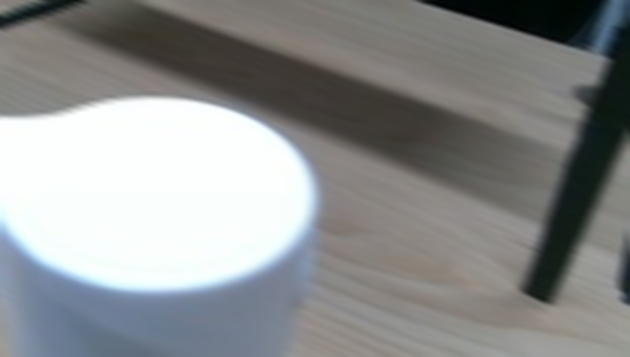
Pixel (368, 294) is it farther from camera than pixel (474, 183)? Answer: No
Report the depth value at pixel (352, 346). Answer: ~22.6cm
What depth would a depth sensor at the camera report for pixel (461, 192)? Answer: ~30.4cm
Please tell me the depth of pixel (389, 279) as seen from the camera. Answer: ~25.3cm
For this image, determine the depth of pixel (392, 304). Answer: ~24.4cm
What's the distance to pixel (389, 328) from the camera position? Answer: ~23.5cm
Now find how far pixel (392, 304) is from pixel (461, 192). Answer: ~8.1cm
